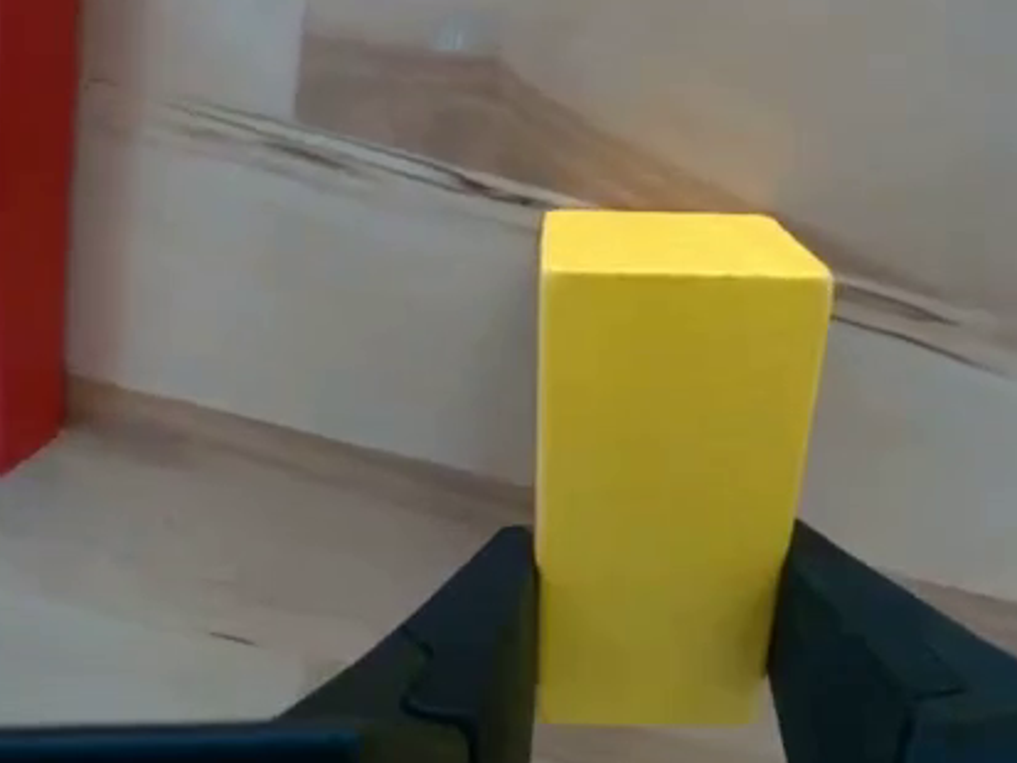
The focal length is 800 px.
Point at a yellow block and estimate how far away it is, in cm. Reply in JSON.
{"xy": [675, 456], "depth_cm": 8.7}
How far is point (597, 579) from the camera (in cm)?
9.3
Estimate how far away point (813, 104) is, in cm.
9.9
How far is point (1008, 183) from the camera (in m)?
0.102
